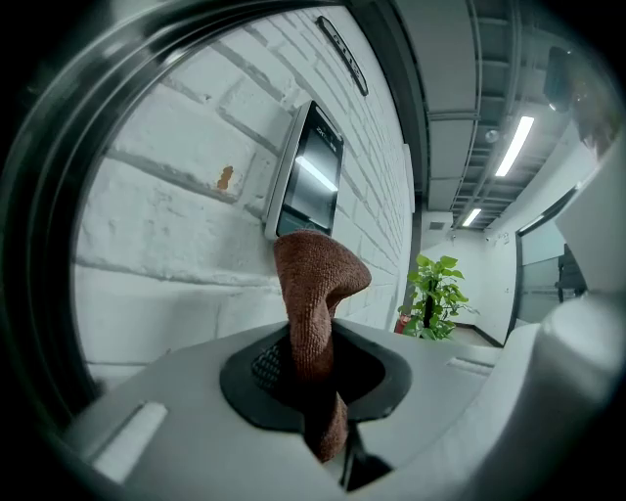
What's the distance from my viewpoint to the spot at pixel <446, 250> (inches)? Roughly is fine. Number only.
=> 139
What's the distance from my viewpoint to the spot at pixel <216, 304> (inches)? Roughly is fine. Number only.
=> 4
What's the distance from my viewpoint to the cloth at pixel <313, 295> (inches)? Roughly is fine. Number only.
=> 3
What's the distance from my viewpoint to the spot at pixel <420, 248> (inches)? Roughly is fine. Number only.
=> 112
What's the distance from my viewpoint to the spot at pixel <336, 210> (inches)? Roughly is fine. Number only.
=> 9
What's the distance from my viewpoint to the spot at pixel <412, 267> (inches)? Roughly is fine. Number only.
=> 113
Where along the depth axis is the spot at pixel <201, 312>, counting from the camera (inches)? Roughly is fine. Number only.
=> 3
